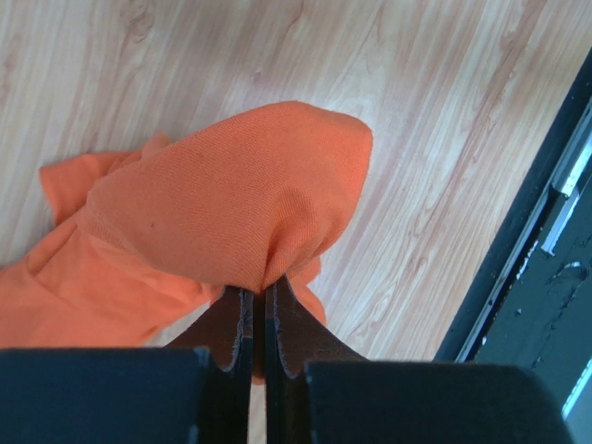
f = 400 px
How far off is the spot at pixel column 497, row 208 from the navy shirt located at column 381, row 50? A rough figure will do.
I can't see the navy shirt here.
does the spot at pixel column 381, row 69 exceed 0.2 m in distance from the camera
Write 1 for yes and 0 for no.
1
What distance separates the spot at pixel column 51, row 185 from the camera? A rough figure will do.
Depth: 0.31 m.
